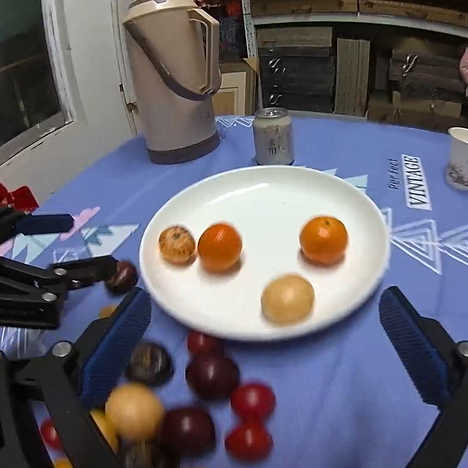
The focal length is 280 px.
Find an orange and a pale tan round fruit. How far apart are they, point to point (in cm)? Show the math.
Orange: pixel (323, 238), depth ≈ 25.5 cm
Pale tan round fruit: pixel (287, 298), depth ≈ 21.0 cm
Offset across the image ≈ 5.6 cm
Depth offset = 25.5 - 21.0 = 4.5 cm
Total distance = sqrt(offset across the image^2 + depth offset^2) = sqrt(5.6^2 + 4.5^2) = 7.2 cm
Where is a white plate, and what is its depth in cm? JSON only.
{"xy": [267, 202], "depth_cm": 36.8}
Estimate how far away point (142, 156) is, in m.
0.572
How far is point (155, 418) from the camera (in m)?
0.144
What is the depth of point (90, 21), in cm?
101.4
